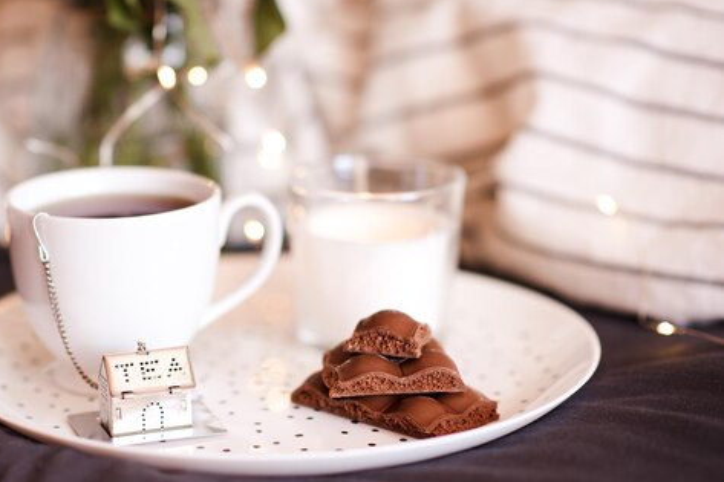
[request] Let me know the length of the white teacup. I need it in inches.
[reply] 4.3 inches
[request] Let me know the length of the milk chocolate piece at pixel (403, 409). I need it in inches.
[reply] 3.1 inches
[request] Can you estimate how wide the small white house ornament at pixel (147, 400) actually is in inches?
[reply] 1.5 inches
[request] If you measured straight from the white teacup at pixel (127, 256) to the milk chocolate piece at pixel (403, 409) with a ruler, what would you get in inches?
[reply] 4.9 inches
